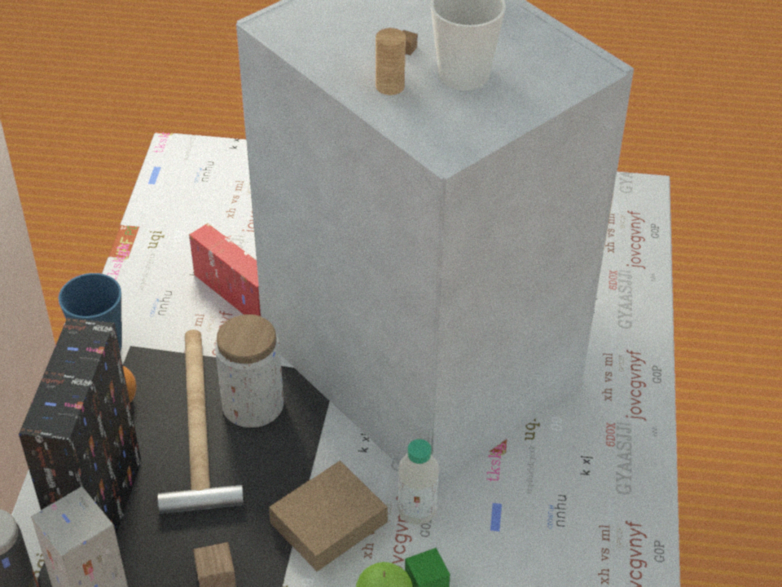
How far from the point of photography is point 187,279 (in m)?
2.15

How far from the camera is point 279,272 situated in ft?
6.27

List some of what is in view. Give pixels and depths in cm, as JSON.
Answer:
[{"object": "bottle", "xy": [418, 483], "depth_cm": 177.8}]

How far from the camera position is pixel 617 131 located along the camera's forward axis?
1666mm

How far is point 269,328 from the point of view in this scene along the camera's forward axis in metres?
1.88

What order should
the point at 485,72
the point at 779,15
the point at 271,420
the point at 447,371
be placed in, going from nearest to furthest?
the point at 485,72 < the point at 447,371 < the point at 271,420 < the point at 779,15

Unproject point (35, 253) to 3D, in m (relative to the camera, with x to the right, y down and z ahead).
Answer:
(-0.867, -0.096, 3.410)

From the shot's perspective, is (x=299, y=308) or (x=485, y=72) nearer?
(x=485, y=72)

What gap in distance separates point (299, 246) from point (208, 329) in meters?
0.32

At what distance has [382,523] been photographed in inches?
72.27

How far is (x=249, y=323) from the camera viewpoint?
6.195ft

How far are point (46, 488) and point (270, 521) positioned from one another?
0.31 m

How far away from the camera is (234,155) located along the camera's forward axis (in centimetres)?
235.8

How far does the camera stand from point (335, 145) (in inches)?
63.87

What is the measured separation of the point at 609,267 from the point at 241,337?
2.069 feet

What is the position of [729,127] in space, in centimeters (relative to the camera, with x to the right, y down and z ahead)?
(91.3, -44.7, 377.1)

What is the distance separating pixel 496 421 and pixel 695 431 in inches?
50.12

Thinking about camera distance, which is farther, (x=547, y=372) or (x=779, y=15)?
(x=779, y=15)
